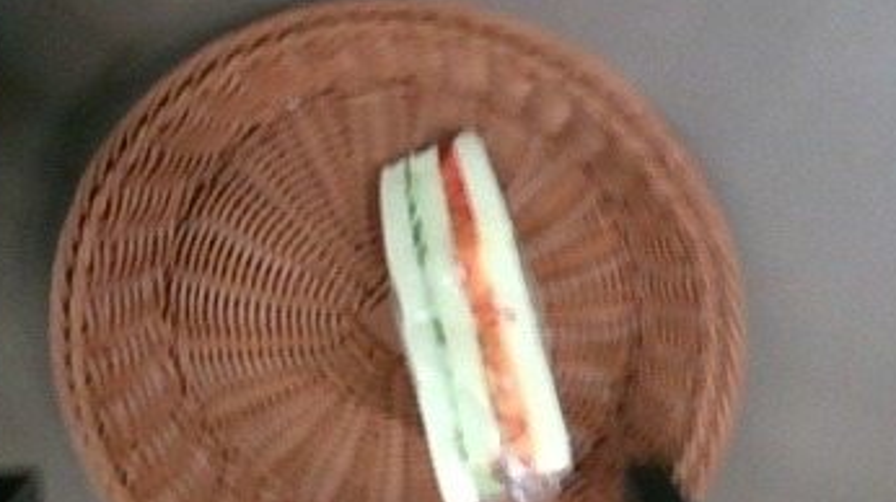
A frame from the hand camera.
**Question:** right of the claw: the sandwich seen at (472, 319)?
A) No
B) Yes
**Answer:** B

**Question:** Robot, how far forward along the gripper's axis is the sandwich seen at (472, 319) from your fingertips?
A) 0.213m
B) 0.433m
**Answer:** A

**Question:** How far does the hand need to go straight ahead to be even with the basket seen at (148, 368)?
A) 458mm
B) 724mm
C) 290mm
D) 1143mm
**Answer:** C

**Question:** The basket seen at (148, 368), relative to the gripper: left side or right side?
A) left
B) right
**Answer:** A

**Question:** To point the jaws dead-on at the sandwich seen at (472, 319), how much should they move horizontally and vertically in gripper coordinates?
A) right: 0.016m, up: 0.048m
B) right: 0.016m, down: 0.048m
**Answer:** B

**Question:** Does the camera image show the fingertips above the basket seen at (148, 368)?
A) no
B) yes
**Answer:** A

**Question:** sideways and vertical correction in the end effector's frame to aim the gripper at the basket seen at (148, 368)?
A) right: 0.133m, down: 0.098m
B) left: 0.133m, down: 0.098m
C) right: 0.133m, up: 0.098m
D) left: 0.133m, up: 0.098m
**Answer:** B

